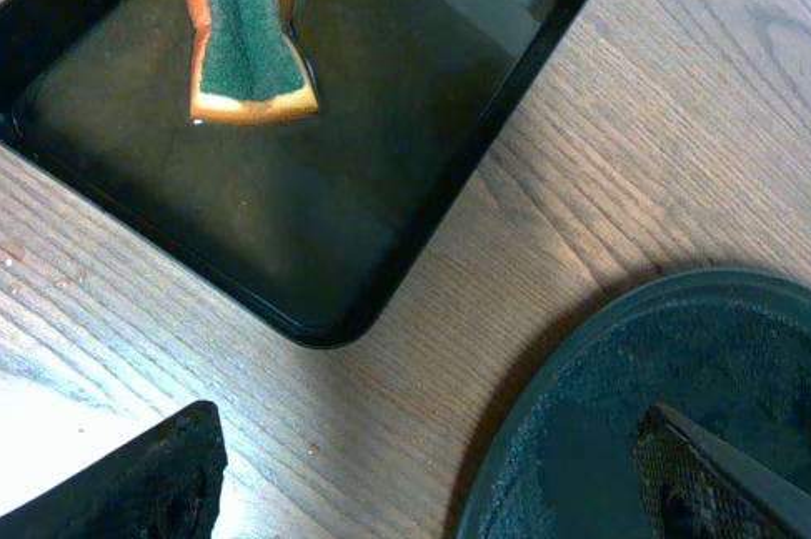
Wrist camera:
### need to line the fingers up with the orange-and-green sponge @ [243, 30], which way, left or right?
Left.

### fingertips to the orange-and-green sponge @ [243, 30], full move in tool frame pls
Left 8.2 centimetres, up 5.1 centimetres, forward 18.5 centimetres.

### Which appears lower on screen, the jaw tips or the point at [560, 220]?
The jaw tips.

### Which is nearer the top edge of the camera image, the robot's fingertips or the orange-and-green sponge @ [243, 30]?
The orange-and-green sponge @ [243, 30].

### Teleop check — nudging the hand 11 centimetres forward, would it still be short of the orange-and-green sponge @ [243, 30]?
Yep.

